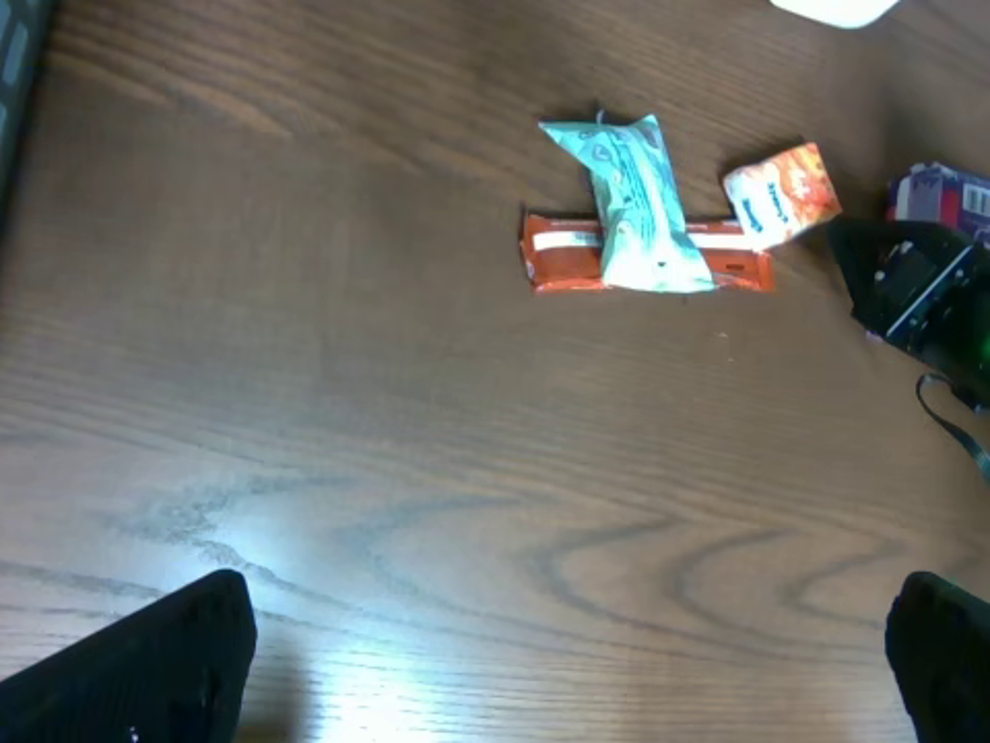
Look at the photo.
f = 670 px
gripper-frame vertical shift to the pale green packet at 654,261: Down 3.7 centimeters
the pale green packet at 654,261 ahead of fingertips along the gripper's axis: 29.6 centimeters
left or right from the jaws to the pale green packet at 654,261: Right
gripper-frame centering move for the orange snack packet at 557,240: Left 0.5 centimeters and down 3.3 centimeters
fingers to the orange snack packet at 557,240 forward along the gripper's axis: 32.5 centimeters
